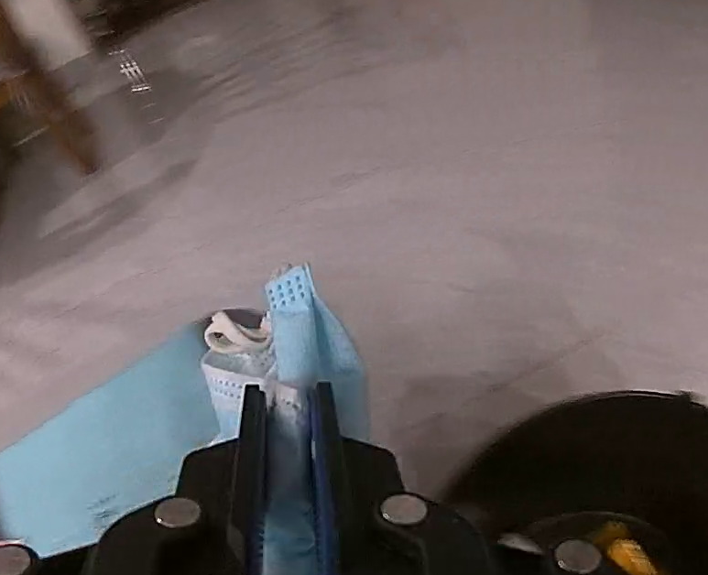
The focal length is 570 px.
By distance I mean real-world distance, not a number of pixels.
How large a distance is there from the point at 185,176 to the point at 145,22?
7.132ft

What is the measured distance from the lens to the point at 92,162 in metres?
1.615

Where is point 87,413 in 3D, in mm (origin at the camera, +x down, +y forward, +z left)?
(116, 458, 236)

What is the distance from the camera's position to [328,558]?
7.4 cm

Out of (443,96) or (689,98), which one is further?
(443,96)

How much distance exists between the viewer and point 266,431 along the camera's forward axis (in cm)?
10.6

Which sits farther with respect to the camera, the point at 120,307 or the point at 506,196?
the point at 120,307

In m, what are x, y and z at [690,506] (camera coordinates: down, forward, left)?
(0.133, 0.280, -0.207)

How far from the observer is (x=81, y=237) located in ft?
4.407

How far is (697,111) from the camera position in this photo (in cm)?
97.4

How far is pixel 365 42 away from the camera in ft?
5.375

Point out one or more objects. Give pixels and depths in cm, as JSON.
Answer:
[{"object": "blue face mask", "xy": [299, 342], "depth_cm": 11.8}]

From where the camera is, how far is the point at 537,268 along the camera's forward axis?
84.2cm

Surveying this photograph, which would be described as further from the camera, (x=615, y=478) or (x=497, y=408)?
(x=497, y=408)

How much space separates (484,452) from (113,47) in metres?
3.140

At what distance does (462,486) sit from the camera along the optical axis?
0.298 m

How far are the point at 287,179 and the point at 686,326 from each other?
2.832 ft

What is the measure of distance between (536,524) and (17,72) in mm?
1661
